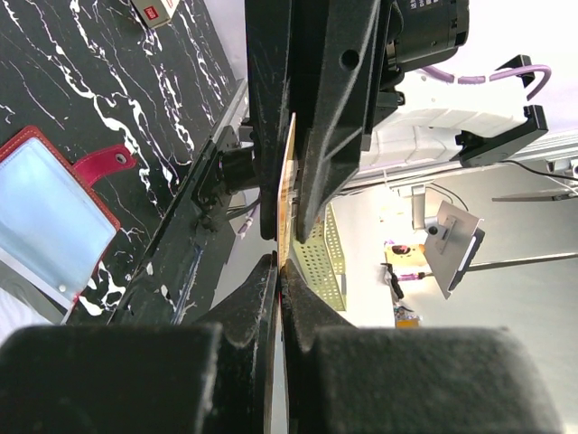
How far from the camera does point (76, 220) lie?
10.26 inches

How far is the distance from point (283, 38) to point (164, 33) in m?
0.369

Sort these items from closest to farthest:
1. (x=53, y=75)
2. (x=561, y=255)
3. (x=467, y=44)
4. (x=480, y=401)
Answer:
(x=480, y=401) < (x=53, y=75) < (x=467, y=44) < (x=561, y=255)

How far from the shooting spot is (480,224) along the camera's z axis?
0.789m

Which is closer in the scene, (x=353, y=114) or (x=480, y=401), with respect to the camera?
(x=480, y=401)

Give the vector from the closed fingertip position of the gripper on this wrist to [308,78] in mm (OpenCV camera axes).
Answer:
(15, -89, 26)

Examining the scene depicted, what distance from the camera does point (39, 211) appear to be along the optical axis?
233 millimetres

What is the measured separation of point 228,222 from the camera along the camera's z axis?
534 mm

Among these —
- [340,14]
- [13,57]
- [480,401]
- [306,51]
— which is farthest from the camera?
[13,57]

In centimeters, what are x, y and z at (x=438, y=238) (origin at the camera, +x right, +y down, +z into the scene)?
(43.3, 5.2, 98.0)

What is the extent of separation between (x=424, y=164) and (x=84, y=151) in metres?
0.697

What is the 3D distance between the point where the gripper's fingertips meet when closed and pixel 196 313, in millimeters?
291

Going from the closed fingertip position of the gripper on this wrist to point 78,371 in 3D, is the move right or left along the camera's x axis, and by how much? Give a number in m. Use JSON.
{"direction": "left", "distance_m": 0.016}

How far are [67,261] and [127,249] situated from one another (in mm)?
76

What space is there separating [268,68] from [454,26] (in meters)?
0.150

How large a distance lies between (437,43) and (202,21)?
1.505ft

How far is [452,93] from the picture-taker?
0.352m

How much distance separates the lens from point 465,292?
291.6cm

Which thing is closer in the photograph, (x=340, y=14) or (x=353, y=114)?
(x=340, y=14)

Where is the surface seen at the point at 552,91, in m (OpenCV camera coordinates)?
(0.507, -0.240, 0.658)

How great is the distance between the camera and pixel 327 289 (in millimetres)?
928

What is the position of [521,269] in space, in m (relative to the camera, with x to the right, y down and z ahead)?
(1.986, 0.418, 2.909)

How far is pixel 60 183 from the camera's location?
0.826ft

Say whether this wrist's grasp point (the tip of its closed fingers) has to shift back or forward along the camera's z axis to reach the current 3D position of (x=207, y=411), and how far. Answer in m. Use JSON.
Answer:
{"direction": "back", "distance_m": 0.113}

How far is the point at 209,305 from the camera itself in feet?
1.442

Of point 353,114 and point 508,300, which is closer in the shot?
point 353,114

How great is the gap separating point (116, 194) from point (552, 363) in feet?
10.877
